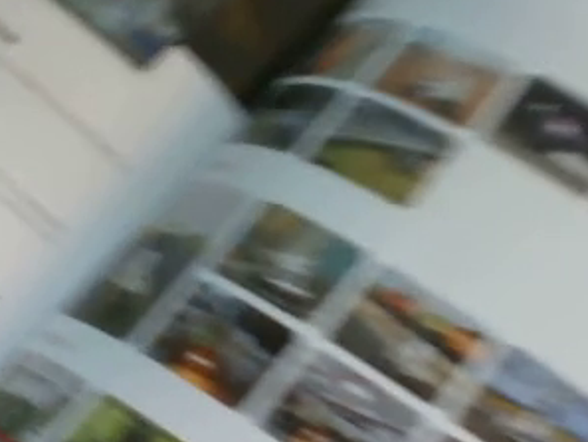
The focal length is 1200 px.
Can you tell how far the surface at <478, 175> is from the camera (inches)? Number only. 13.2
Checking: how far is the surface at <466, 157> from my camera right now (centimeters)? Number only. 33.8
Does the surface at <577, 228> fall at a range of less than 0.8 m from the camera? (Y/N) Y
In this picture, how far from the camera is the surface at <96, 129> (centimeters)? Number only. 36.8
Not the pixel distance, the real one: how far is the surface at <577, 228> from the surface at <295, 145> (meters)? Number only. 0.086
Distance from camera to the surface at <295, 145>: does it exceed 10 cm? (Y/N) Y
